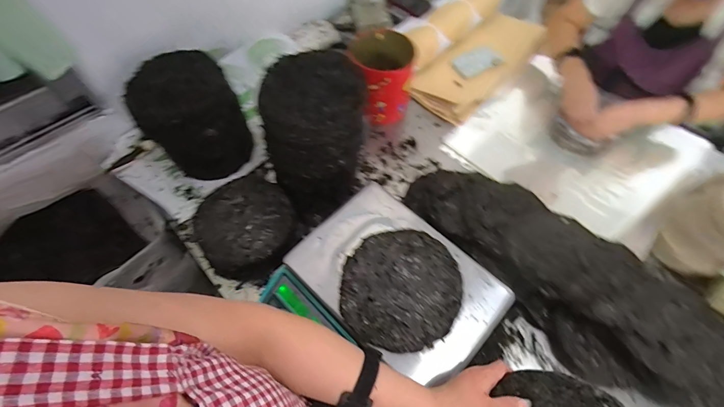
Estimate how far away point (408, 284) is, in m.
0.55
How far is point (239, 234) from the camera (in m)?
0.71
